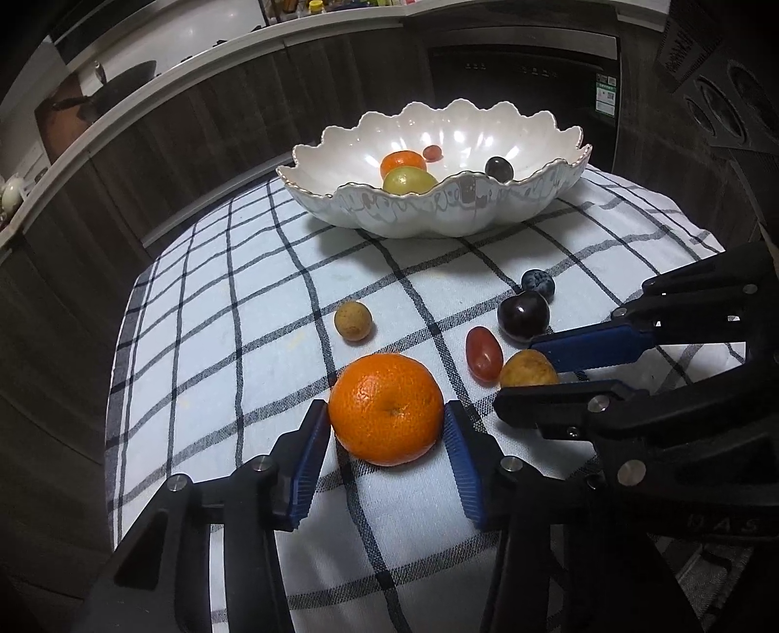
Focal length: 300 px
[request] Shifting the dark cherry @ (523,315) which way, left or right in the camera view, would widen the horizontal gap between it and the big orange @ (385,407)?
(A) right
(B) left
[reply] (A) right
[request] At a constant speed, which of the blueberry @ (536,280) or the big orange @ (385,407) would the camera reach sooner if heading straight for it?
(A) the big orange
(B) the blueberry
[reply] (A) the big orange
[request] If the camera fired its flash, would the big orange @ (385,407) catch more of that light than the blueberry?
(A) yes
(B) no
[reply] (A) yes
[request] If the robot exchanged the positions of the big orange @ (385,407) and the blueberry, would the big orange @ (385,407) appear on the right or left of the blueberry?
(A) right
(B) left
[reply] (A) right
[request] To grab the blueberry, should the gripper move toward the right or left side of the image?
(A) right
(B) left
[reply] (A) right
